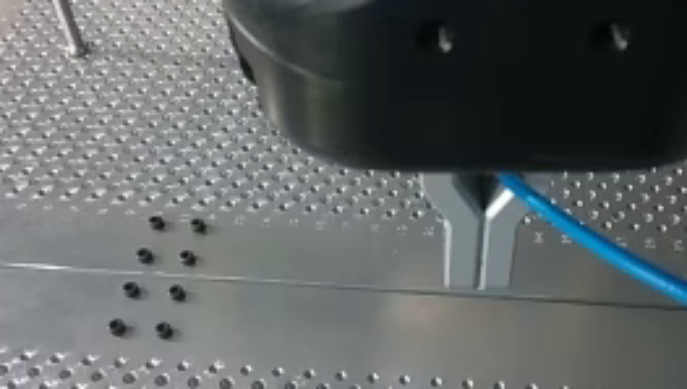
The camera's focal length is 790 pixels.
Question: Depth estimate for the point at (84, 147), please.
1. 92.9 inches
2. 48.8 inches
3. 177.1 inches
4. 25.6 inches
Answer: 4. 25.6 inches

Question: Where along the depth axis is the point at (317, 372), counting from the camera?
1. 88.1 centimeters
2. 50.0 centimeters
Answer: 2. 50.0 centimeters

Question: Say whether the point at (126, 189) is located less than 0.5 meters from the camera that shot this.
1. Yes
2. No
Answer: 2. No

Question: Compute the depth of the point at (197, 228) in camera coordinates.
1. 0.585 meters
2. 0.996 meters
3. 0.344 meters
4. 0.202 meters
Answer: 1. 0.585 meters

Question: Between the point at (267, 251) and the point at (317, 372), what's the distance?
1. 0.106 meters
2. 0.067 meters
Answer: 1. 0.106 meters

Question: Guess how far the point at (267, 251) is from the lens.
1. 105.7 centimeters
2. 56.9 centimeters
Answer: 2. 56.9 centimeters

